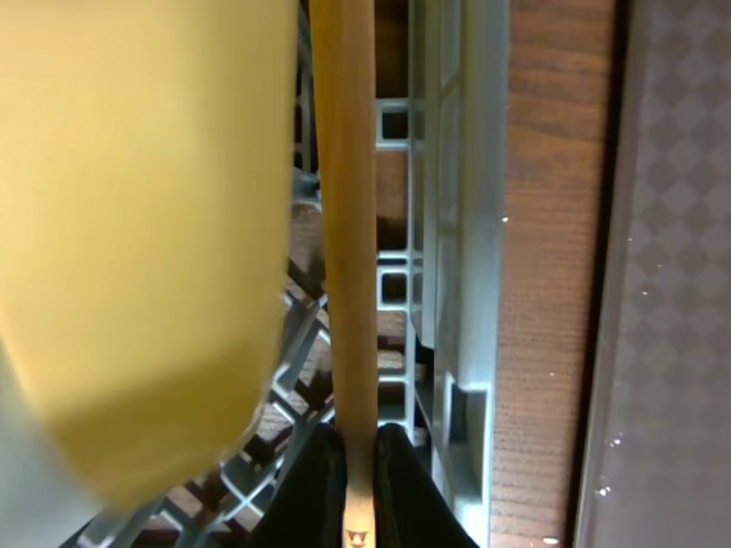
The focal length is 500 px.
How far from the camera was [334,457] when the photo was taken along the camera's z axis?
0.082 metres

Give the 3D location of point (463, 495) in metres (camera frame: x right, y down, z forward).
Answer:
(0.026, 0.059, 0.132)

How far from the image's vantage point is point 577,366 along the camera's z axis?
0.225 metres

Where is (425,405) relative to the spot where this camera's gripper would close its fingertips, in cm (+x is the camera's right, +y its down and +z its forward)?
(2.9, 2.2, 11.5)

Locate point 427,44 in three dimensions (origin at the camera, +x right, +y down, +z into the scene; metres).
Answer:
(0.024, -0.089, 0.193)

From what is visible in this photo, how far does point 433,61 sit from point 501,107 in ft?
0.276

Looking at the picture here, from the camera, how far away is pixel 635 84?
209mm

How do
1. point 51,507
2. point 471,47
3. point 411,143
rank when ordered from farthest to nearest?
point 411,143, point 51,507, point 471,47

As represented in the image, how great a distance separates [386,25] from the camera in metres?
0.202

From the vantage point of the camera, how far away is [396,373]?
215 mm

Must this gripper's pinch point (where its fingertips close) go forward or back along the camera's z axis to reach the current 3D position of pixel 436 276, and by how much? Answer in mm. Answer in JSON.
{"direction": "forward", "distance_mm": 68}

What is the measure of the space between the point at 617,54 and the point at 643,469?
0.185 metres

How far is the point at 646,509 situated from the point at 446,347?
0.167m

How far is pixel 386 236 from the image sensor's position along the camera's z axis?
0.699 feet

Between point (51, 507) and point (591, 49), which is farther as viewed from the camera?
point (591, 49)

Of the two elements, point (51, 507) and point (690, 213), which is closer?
point (51, 507)

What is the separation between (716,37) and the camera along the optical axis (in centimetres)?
20.6

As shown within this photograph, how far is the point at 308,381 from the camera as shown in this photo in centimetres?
22.5

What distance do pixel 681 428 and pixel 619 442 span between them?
0.029 metres

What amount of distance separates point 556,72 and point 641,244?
82 mm

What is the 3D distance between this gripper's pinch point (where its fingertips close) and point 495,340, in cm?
4.9

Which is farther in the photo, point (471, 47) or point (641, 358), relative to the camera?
point (641, 358)

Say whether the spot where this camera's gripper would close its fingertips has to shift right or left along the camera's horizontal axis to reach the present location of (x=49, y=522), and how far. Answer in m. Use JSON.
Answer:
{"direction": "left", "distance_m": 0.098}

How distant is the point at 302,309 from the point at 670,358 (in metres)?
0.166

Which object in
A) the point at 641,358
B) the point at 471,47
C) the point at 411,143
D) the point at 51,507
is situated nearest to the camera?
the point at 471,47

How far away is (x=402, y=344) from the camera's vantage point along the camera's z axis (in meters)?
0.217

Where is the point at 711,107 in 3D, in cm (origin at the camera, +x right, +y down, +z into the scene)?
(14.5, -7.0, 21.0)
